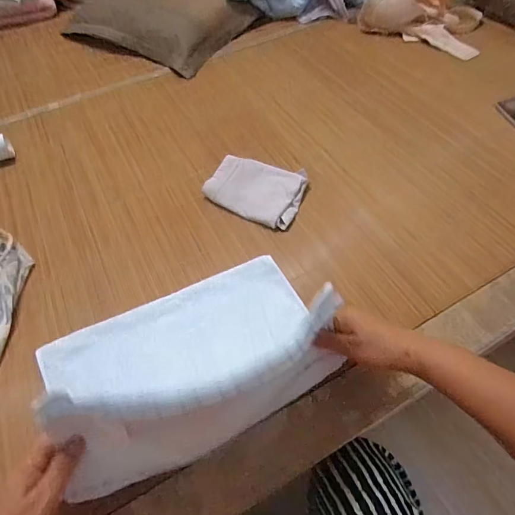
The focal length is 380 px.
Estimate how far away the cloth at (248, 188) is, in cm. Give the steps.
Endpoints: (206, 180), (297, 213)
Real size ≈ 16.7 cm
Size in pixels = √((297 − 206)² + (213 − 180)²) = 97 px
Depth = focal length × real size ÷ size in pixels = 380 × 16.7 ÷ 97 = 65.4 cm
